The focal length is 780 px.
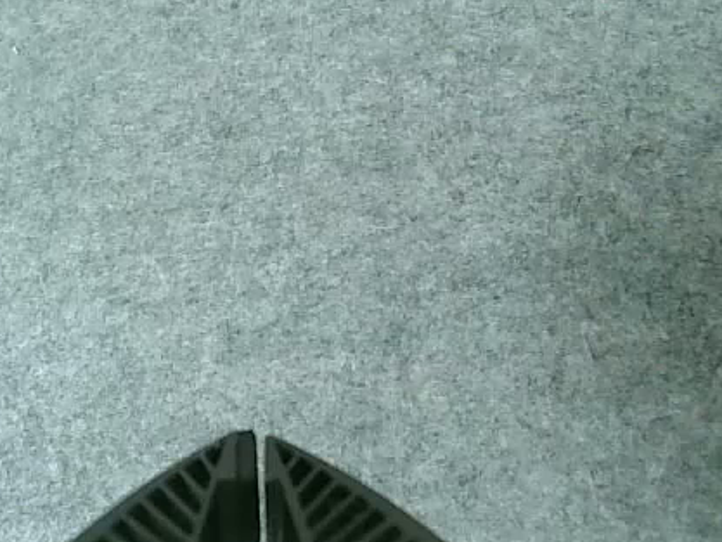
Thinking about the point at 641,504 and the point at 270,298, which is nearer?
the point at 641,504

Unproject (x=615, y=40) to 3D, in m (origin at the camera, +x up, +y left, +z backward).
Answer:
(0.095, -0.105, -0.340)

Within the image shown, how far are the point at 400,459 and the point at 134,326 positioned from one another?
0.133 metres

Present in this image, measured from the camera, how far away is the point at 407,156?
343mm

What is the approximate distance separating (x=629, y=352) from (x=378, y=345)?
0.096 m

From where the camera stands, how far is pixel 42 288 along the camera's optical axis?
1.174 feet

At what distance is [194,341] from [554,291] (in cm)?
15.3

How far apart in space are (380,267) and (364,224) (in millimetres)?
21

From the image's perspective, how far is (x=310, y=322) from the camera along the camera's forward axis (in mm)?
330

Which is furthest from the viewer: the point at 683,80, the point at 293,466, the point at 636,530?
the point at 683,80

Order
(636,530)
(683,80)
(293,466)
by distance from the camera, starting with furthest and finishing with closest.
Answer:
(683,80) → (636,530) → (293,466)

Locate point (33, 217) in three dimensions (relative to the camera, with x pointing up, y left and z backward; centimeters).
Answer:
(2.6, 15.7, -36.8)

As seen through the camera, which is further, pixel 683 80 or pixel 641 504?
pixel 683 80

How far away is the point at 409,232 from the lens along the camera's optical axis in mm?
334

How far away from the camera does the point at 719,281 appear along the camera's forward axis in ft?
1.010

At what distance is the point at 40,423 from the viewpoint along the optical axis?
340 millimetres

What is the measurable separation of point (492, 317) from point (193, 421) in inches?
5.25

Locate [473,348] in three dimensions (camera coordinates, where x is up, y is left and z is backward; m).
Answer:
(-0.031, -0.045, -0.316)

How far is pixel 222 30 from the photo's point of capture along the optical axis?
375 millimetres

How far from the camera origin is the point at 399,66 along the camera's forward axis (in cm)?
35.4

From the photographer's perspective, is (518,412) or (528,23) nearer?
(518,412)

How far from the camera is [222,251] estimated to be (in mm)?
346
